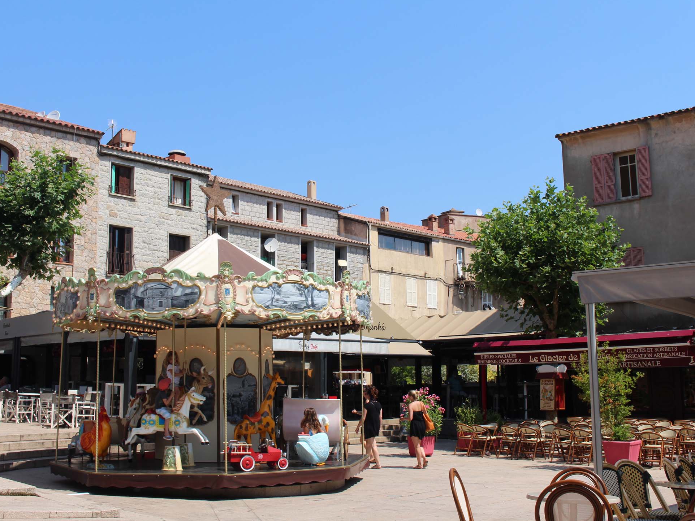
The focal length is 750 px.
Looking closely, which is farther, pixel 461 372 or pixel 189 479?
pixel 461 372

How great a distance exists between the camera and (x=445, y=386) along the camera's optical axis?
90.1ft

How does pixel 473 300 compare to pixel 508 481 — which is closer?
pixel 508 481

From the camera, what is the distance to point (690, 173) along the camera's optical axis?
2324cm

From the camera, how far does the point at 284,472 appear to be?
1163 cm

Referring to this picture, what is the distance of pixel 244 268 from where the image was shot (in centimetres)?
1365

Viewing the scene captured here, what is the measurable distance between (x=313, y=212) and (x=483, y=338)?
50.5 feet

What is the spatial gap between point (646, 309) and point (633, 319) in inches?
20.2

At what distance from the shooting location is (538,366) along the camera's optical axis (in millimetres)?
20144

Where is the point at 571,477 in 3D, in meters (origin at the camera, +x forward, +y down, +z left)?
(6.84, 1.98, -2.04)

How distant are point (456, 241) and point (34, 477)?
32971 mm

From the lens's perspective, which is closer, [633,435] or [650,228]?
[633,435]

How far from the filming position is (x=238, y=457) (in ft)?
39.2

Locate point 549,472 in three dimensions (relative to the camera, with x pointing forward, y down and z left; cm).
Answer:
(1492, 423, -404)

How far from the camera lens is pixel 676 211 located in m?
23.4

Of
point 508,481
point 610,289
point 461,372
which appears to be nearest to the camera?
point 610,289

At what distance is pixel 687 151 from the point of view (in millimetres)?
23346

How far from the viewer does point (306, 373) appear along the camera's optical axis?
101ft

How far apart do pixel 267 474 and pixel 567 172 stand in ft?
59.4

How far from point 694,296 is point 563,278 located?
15.3 metres

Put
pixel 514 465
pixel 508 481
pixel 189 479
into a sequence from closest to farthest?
pixel 189 479, pixel 508 481, pixel 514 465

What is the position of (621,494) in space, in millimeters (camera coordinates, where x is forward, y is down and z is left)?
(7087, 2211, -2588)

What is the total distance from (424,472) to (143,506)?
19.8 ft
